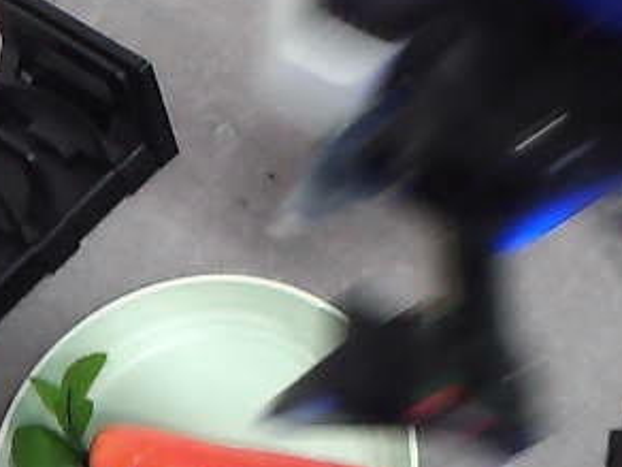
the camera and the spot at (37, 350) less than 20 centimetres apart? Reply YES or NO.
NO
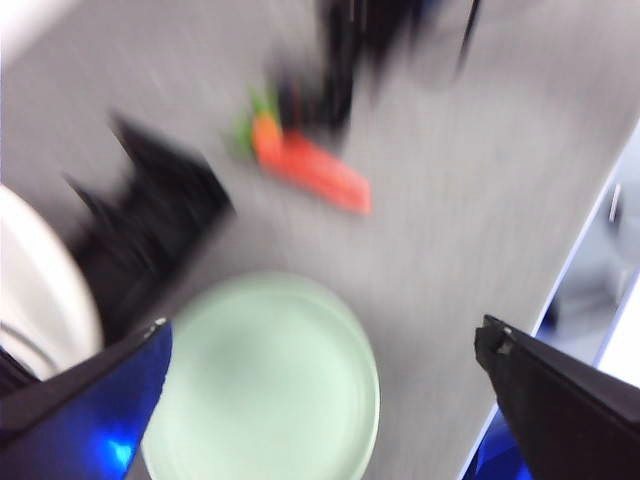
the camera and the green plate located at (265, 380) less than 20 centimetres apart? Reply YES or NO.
NO
